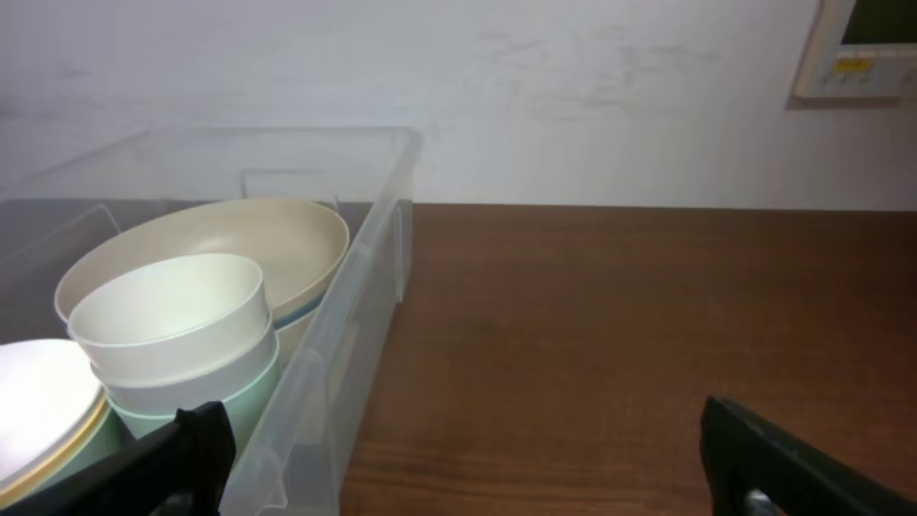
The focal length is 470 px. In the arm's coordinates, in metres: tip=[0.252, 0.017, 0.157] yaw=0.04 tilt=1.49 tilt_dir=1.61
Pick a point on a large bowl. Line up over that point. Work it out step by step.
Large bowl: at (284, 231)
Spot straight below the gripper: below the picture
Gap right in the picture: about -0.160 m
Gap up in the picture: about 0.320 m
Picture right, in the arm's axes = (cos(yaw), sin(yaw)) = (cos(0.04), sin(0.04)) = (0.999, 0.040)
Picture up, in the arm's axes = (-sin(yaw), cos(yaw)) = (-0.040, 0.999)
Move = gap right * picture right + gap up * picture up = -0.160 * (0.999, 0.040) + 0.320 * (-0.040, 0.999) = (-0.173, 0.313) m
Target = tip + move = (0.252, 0.017) + (-0.173, 0.313) = (0.079, 0.330) m
Length of the move = sqrt((-0.173)^2 + 0.313^2) = 0.358 m
Lined up before moving (within 0.02 m)? 0.358 >= 0.02, so no
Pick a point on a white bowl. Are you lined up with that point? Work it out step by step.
White bowl: at (176, 316)
Spot straight below the gripper: below the picture
Gap right in the picture: about -0.162 m
Gap up in the picture: about 0.150 m
Picture right, in the arm's axes = (cos(yaw), sin(yaw)) = (cos(0.04), sin(0.04)) = (0.999, 0.040)
Picture up, in the arm's axes = (-sin(yaw), cos(yaw)) = (-0.040, 0.999)
Move = gap right * picture right + gap up * picture up = -0.162 * (0.999, 0.040) + 0.150 * (-0.040, 0.999) = (-0.168, 0.143) m
Target = tip + move = (0.252, 0.017) + (-0.168, 0.143) = (0.084, 0.160) m
Length of the move = sqrt((-0.168)^2 + 0.143^2) = 0.221 m
Lined up (within 0.02 m)? 0.221 >= 0.02, so no
